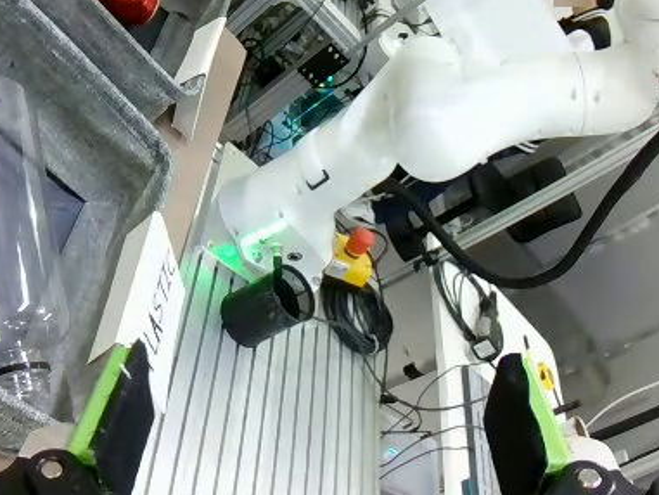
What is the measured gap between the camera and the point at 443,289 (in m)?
1.10

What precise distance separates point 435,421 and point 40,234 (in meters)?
0.67

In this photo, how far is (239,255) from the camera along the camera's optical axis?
2.940 feet

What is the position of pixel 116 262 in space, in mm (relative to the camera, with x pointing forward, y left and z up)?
(500, 176, -13)

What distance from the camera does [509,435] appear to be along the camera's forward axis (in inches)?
5.36

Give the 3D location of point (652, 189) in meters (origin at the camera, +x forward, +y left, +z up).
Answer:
(2.546, -1.451, 0.240)

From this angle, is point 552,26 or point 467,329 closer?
point 467,329

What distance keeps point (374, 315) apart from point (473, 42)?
1.03m

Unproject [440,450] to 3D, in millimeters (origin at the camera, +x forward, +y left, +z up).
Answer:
(891, -167, -301)

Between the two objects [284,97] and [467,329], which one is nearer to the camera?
[467,329]

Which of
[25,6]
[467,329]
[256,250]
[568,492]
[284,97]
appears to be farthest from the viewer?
[284,97]

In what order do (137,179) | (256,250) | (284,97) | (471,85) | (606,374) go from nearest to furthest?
(137,179), (471,85), (256,250), (284,97), (606,374)

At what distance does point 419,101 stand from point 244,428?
459 millimetres

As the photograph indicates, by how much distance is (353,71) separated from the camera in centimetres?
198.7

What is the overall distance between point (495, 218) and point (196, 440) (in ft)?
2.18

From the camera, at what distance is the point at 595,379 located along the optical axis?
8.110 ft

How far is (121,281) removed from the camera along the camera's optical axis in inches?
17.74

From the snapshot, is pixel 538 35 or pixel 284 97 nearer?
pixel 538 35

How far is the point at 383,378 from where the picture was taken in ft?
3.62

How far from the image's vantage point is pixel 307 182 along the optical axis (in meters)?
0.85

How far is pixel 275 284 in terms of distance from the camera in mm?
846

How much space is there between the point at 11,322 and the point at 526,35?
1614 millimetres

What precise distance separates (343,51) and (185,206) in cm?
138.4
